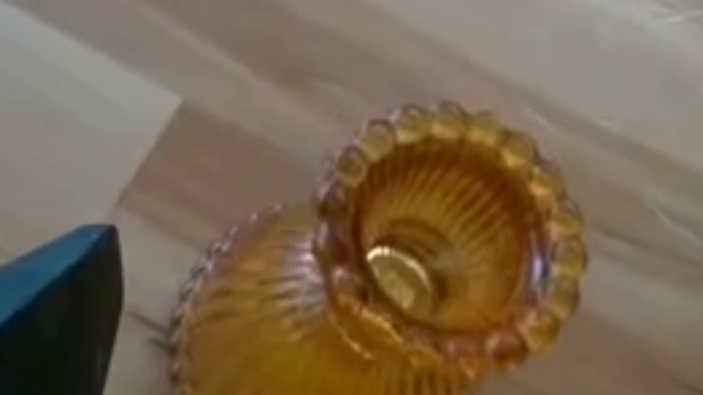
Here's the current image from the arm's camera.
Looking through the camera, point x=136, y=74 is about 21.4 cm away.
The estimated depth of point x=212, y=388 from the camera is 17.9 cm.
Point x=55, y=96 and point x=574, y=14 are 14.5 cm apart.
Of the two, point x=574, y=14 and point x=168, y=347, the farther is point x=574, y=14.
